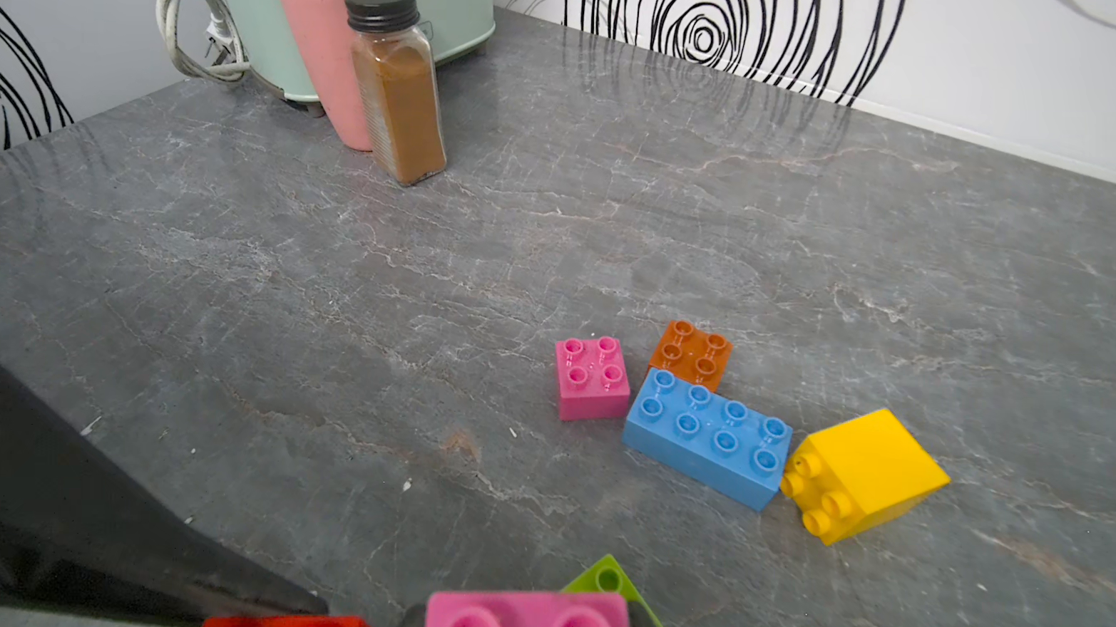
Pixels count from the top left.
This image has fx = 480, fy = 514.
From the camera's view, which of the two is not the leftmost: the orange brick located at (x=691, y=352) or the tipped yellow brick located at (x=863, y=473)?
the tipped yellow brick
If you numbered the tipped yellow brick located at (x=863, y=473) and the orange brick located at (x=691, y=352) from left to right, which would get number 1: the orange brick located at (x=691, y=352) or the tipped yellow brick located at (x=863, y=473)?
the orange brick
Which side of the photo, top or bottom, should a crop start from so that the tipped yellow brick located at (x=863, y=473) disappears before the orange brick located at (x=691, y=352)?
bottom
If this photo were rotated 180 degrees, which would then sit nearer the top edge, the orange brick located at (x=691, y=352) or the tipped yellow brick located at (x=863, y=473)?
the tipped yellow brick
